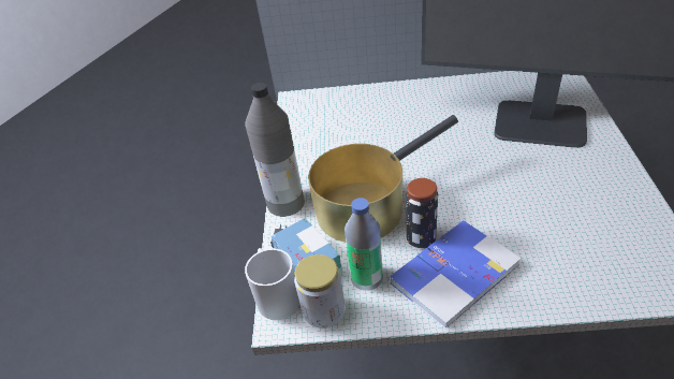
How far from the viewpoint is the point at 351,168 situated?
4.072ft

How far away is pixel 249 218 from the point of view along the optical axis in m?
2.305

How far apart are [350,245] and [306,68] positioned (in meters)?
0.750

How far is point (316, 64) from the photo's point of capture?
5.085ft

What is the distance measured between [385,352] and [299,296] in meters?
0.923

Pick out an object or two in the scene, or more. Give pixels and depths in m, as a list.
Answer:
- bottle (274,154): 1.095 m
- pot (363,179): 1.264 m
- monitor (574,22): 1.177 m
- book (454,273): 1.023 m

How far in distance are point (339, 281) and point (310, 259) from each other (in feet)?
0.217

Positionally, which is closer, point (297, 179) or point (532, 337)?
point (297, 179)

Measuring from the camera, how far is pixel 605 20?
1156 millimetres

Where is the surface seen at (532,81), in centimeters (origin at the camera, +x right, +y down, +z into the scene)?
(55.4, -30.5, 152.0)

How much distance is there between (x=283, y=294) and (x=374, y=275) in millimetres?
176

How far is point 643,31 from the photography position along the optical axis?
114.7 cm

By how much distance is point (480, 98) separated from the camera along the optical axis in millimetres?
1483

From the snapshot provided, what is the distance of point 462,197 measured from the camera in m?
1.205

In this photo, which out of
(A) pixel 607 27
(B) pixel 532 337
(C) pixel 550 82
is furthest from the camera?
(B) pixel 532 337

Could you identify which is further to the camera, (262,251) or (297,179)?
(297,179)

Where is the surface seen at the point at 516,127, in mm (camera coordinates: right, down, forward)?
(456, -157, 1357)

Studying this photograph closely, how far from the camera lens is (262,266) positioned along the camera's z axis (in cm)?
102.1
